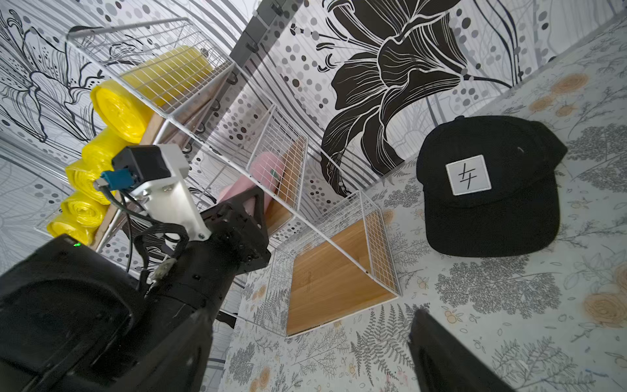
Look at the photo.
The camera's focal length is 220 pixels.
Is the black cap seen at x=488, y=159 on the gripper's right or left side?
For the black cap seen at x=488, y=159, it's right.
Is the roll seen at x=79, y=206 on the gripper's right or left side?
For the roll seen at x=79, y=206, it's left.
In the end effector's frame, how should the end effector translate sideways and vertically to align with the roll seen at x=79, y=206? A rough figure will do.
It's 30 centimetres to the left and 5 centimetres down in the gripper's frame.
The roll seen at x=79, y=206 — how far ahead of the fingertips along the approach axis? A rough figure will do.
Approximately 18 centimetres.
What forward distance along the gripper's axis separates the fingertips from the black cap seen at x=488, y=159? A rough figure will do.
24 centimetres along the approach axis.
